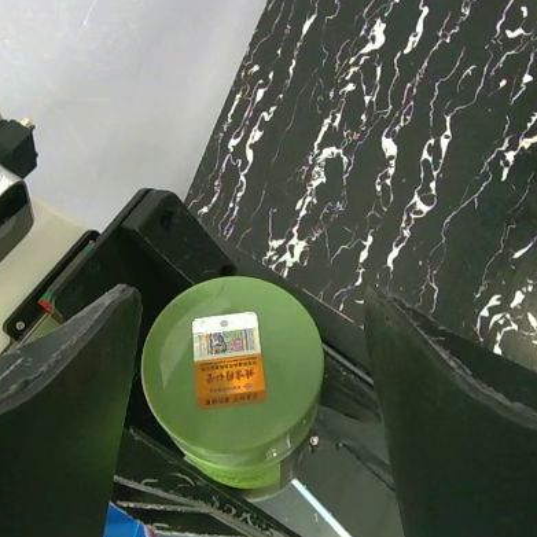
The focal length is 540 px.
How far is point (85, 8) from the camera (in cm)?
68.0
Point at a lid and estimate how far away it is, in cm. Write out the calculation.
Position in the image: (245, 430)
Opposite edges: (144, 354), (320, 383)
Size in pixels = √((320 - 144)² + (383 - 354)²) = 178 px
Physical size ≈ 4.9 cm
Distance = focal length · physical size / size in pixels = 540 · 4.9 / 178 = 14.9 cm
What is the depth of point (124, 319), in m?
0.127
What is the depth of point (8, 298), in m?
0.189
